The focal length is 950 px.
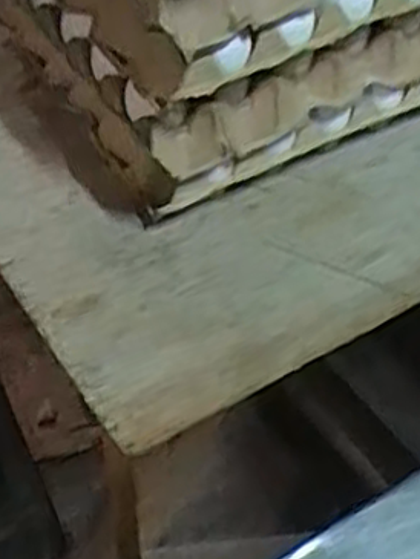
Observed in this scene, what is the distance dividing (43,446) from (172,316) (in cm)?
100.7

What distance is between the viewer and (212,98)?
604 mm

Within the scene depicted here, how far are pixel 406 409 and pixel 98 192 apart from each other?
96.5 centimetres

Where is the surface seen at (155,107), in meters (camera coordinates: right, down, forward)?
(-0.033, -0.106, 0.594)

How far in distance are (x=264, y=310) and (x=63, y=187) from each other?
6.66 inches

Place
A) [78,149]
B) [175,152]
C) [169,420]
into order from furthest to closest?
[78,149], [175,152], [169,420]

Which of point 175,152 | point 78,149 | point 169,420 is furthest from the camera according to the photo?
point 78,149

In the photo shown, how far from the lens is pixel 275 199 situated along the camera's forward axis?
668 mm

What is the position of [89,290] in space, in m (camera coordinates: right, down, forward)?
(-0.076, 0.007, 0.611)

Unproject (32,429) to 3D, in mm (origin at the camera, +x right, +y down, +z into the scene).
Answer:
(-280, 239, 1537)

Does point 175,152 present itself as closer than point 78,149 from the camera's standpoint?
Yes

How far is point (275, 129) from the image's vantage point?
63.2cm

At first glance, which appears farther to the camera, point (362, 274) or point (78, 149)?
point (78, 149)

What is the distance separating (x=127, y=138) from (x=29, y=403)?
3.186ft

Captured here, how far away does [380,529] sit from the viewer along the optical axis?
0.65 meters

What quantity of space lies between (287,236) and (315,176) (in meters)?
0.06

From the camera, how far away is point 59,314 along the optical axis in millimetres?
600

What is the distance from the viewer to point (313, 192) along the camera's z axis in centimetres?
67.1

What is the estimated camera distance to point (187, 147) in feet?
2.04

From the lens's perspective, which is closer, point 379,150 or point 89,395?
point 89,395

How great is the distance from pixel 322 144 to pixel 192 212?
108 millimetres

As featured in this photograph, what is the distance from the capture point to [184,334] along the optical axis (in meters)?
0.59

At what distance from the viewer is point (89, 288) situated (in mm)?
612
